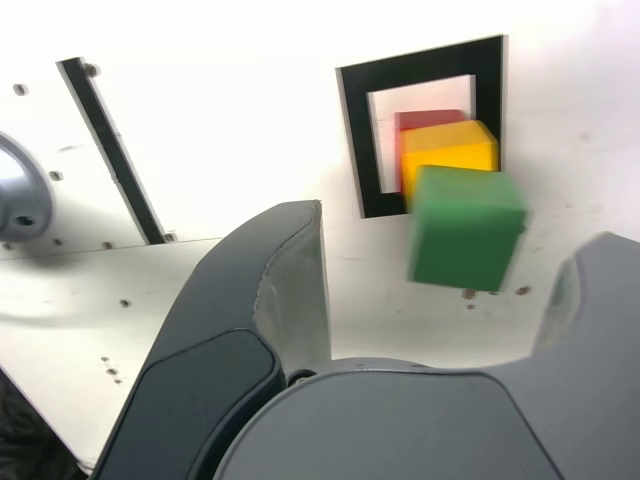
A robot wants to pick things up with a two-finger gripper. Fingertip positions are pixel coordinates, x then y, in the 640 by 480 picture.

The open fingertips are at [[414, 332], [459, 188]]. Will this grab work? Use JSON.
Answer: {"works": false, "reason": "finger_hits_object"}

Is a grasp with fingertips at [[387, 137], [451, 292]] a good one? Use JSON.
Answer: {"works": true}

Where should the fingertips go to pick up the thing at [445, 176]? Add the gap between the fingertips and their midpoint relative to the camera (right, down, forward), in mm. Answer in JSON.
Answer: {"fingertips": [[383, 209], [530, 206]], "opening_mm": 64, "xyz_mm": [63, -15, 178]}

